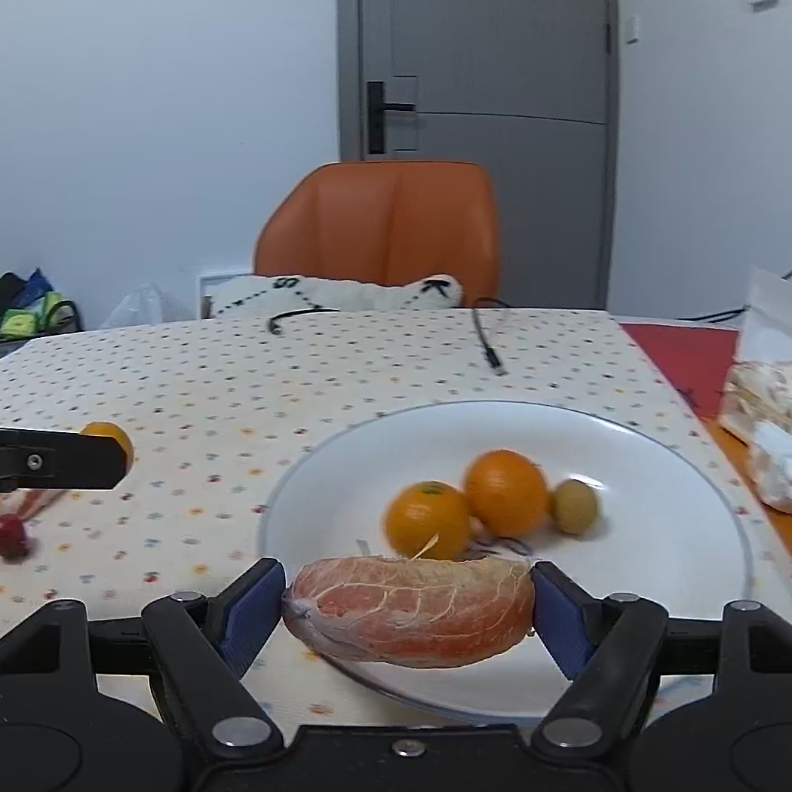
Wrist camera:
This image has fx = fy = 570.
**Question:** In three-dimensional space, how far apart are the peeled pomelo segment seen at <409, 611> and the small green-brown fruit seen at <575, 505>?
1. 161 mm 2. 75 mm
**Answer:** 1

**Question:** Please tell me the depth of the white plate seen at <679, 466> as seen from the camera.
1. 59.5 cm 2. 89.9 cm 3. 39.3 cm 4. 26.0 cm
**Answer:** 4

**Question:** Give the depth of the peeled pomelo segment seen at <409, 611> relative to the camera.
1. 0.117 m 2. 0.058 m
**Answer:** 1

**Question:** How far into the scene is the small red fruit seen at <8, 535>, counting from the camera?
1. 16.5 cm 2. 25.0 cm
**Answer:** 2

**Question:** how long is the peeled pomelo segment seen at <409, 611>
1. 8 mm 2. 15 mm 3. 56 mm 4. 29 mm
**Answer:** 3

